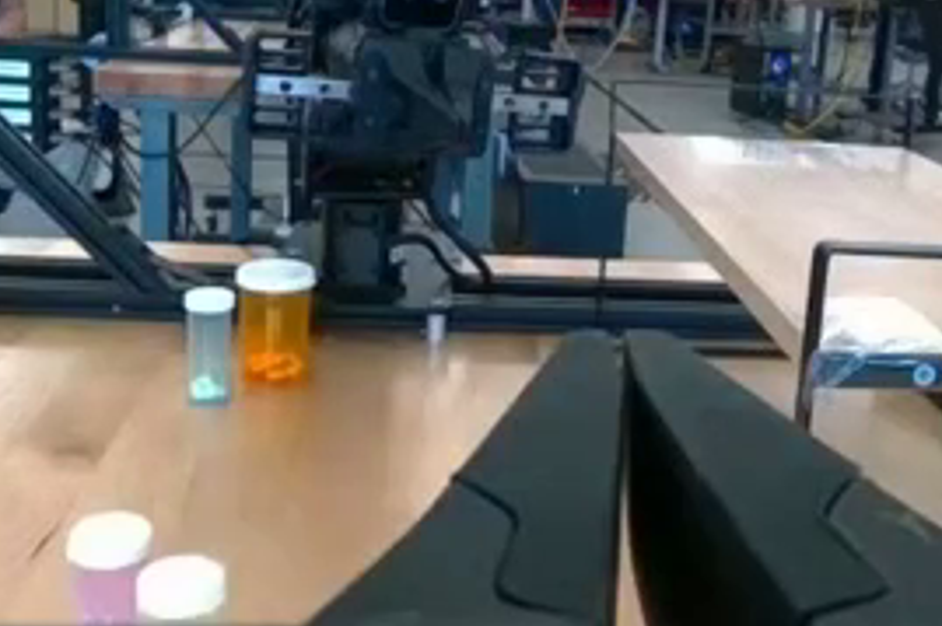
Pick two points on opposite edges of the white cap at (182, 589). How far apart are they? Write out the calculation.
Actual size ≈ 2.7 cm
Edges: (138, 589), (225, 589)
Apparent size = 225 − 138 = 87 px
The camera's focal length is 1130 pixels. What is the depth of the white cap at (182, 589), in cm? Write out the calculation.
Depth = focal length × actual size / apparent size = 1130 × 2.7 / 87 = 35.1 cm
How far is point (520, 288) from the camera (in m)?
0.823
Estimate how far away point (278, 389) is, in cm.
65.6
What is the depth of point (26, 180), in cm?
76.1
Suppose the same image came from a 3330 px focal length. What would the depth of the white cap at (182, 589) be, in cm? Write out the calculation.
Depth = focal length × actual size / apparent size = 3330 × 2.7 / 87 = 103.3 cm
